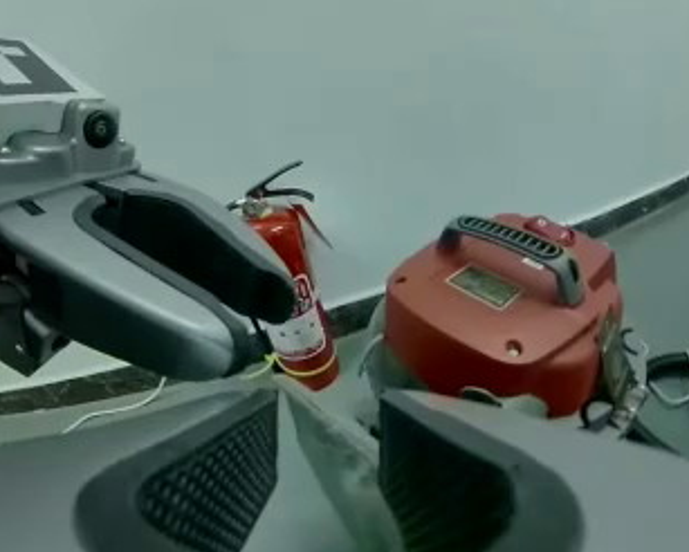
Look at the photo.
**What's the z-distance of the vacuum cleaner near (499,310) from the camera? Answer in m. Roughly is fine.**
About 0.27 meters.

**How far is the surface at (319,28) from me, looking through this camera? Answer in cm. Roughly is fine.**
Estimated at 48 centimeters.

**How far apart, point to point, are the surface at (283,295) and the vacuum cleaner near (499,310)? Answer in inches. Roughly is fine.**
I'd say 8 inches.

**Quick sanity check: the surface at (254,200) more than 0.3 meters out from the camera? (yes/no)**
yes

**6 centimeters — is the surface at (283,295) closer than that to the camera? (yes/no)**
no

